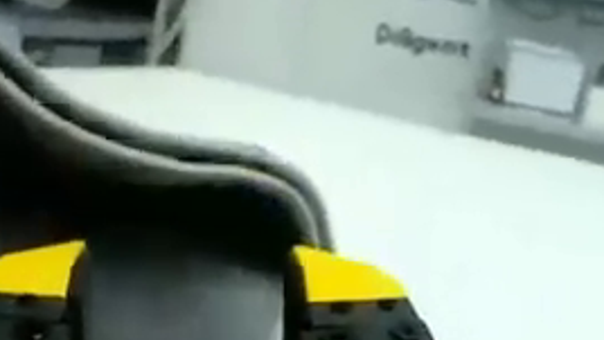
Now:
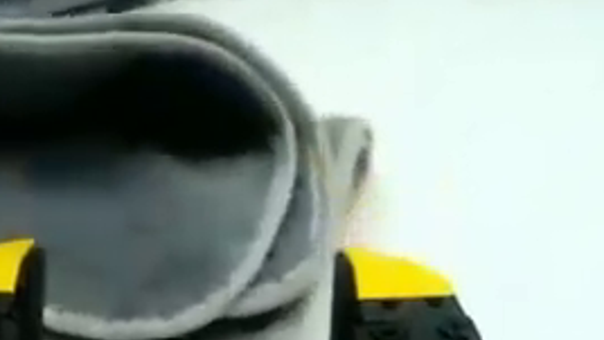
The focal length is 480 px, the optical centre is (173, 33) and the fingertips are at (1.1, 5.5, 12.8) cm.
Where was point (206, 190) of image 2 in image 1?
[222, 294]
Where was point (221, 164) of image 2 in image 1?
[238, 273]
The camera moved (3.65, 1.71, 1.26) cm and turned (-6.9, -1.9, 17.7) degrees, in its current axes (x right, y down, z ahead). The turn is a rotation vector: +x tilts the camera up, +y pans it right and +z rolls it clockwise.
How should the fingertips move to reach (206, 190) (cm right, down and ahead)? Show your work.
Same point in image 1: (222, 294)
Lens distortion: too large to triangulate
Depth by eye ≈ 15.0 cm
Right of the camera ≈ 1.1 cm
Down from the camera ≈ 5.1 cm
Offset = (right, down, depth) − fingertips = (1.1, 5.1, 15.0) − (1.1, 5.5, 12.8) = (0.0, -0.4, 2.2) cm
Would the fingertips close on that exact spot? no
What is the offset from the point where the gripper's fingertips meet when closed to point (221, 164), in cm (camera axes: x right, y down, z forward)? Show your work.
Same point in image 1: (238, 273)
Lens distortion: too large to triangulate
Depth by eye ≈ 15.7 cm
Right of the camera = (x − centre x) × depth ÷ focal length = (221 − 173) × 15.7 ÷ 480 = 1.6 cm
Down from the camera = (y − centre y) × depth ÷ focal length = (164 − 33) × 15.7 ÷ 480 = 4.3 cm
Offset = (right, down, depth) − fingertips = (1.6, 4.3, 15.7) − (1.1, 5.5, 12.8) = (0.5, -1.2, 2.9) cm
Would the fingertips close on that exact spot? no
